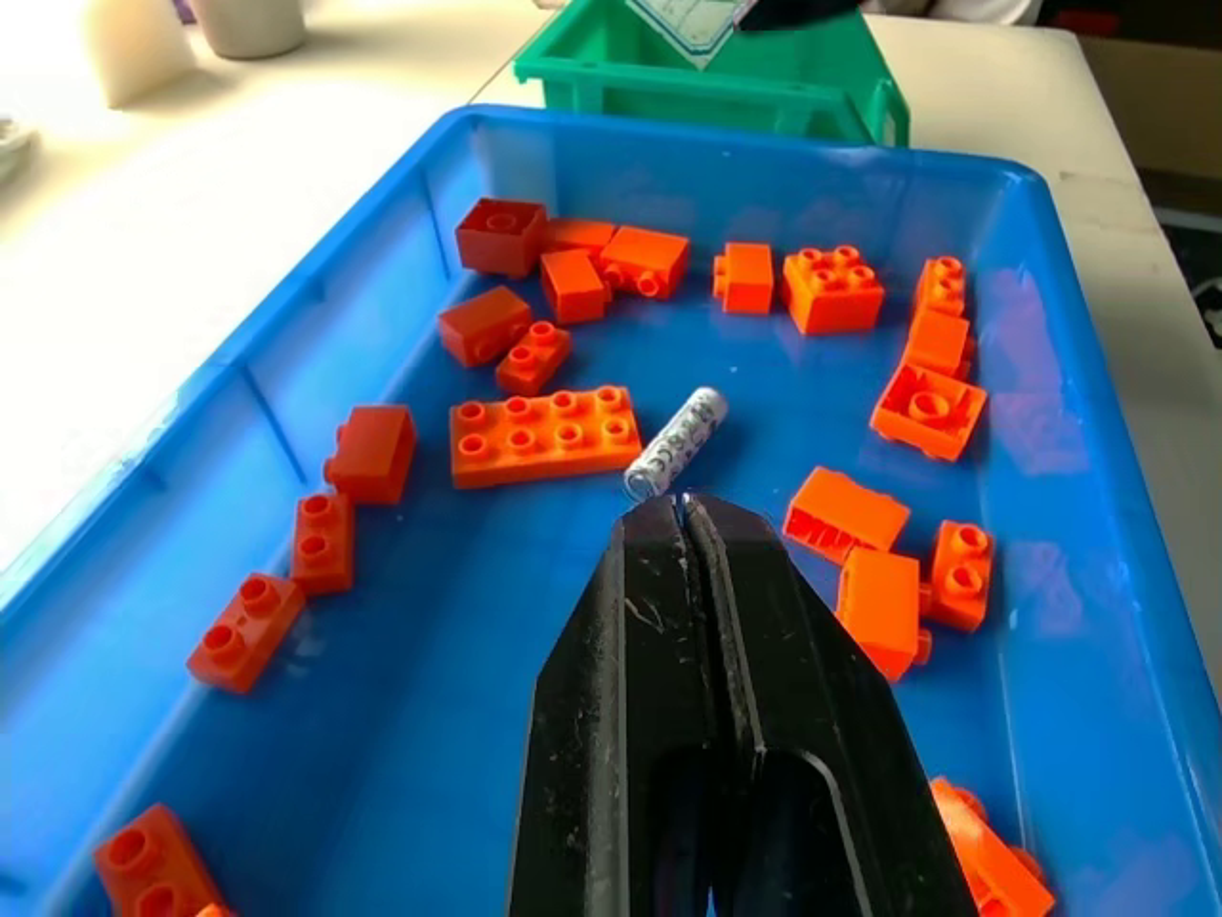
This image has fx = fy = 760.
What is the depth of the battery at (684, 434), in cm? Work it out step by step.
Physical span ≈ 4.5 cm
Endpoints: (630, 497), (721, 394)
Span in pixels = √((721 - 630)² + (497 - 394)²) = 137 px
Distance = focal length × physical span / span in pixels = 760 × 4.5 / 137 = 25.0 cm
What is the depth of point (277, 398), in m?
0.214
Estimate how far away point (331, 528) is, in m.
0.216
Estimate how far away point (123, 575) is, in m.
0.171
